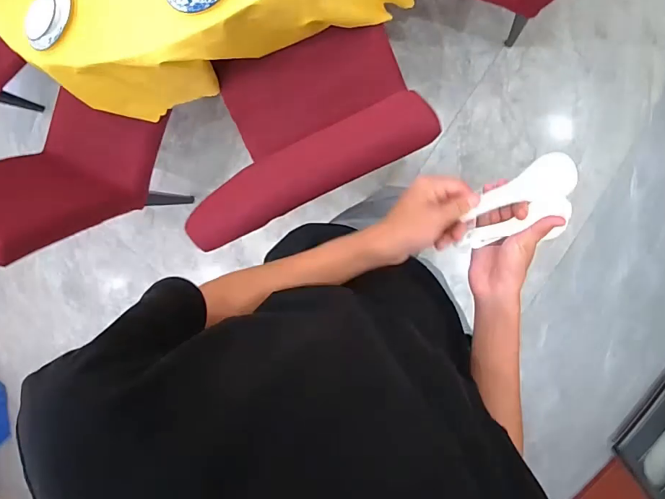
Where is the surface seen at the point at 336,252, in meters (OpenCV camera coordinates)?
(0.004, 0.003, 0.442)

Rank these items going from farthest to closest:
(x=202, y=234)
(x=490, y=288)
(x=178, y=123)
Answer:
(x=178, y=123) > (x=202, y=234) > (x=490, y=288)

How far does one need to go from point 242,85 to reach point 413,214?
29.70 inches

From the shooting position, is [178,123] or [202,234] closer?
[202,234]

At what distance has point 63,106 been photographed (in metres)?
1.10

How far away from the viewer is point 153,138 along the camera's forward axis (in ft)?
3.84

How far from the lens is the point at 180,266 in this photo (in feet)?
5.62

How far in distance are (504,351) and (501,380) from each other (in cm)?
3.5

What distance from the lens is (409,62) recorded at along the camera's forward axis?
1401mm

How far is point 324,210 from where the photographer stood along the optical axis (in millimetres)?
1461

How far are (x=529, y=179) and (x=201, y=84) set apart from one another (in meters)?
0.93

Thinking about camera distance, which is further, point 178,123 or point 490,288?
point 178,123

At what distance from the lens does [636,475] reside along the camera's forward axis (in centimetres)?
135.7

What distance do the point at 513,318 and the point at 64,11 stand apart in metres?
1.06

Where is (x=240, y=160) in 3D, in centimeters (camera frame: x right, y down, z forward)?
(-32.5, -30.0, 150.8)

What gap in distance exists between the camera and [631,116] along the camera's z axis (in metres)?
1.30

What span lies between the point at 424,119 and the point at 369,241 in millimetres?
236

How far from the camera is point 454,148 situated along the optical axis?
1444 mm

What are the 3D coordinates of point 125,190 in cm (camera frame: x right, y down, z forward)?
(-57.8, -14.4, 113.9)

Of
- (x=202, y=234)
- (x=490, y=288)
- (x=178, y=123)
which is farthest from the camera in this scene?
(x=178, y=123)

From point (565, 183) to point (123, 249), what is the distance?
171.1 centimetres

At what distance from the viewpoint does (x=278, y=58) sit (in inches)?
38.14
